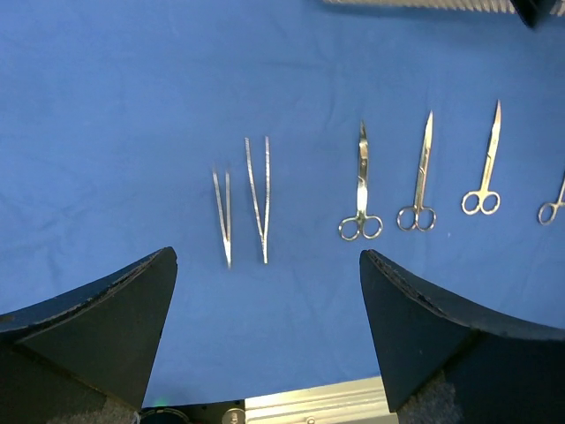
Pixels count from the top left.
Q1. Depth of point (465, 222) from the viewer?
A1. roughly 43 cm

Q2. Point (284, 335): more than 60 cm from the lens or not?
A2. no

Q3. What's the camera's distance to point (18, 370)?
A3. roughly 6 cm

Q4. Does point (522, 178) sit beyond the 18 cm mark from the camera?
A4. yes

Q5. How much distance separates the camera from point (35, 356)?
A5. roughly 6 cm

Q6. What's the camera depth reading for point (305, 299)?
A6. roughly 41 cm

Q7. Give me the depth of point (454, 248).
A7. roughly 43 cm

